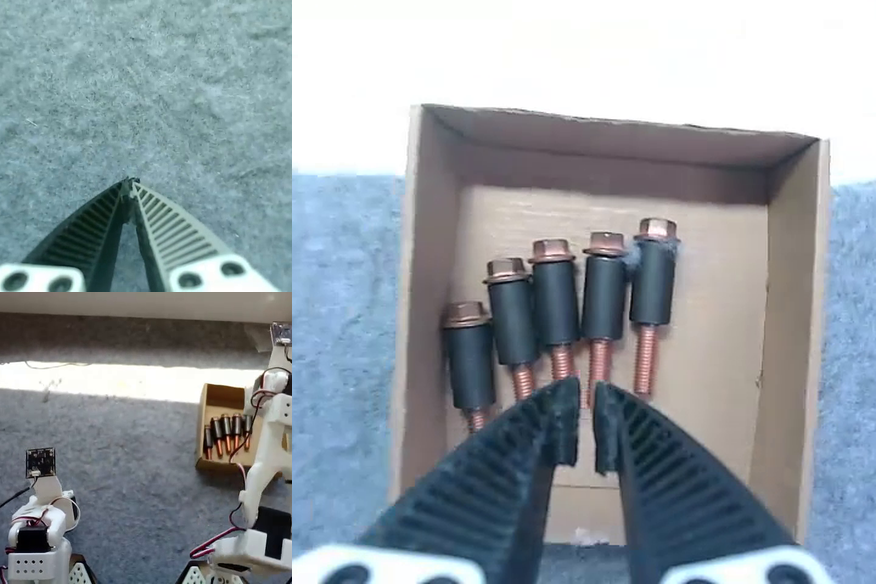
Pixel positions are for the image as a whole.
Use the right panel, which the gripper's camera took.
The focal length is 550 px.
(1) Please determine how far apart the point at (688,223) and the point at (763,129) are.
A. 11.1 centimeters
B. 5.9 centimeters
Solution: B
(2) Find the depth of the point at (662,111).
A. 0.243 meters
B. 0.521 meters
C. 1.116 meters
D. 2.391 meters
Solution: A
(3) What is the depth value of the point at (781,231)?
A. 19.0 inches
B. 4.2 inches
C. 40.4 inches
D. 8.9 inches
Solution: D
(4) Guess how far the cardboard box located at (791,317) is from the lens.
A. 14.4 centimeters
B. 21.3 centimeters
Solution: B
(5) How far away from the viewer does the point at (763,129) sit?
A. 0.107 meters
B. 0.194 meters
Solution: B
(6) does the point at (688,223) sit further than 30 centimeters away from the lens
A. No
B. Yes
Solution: A
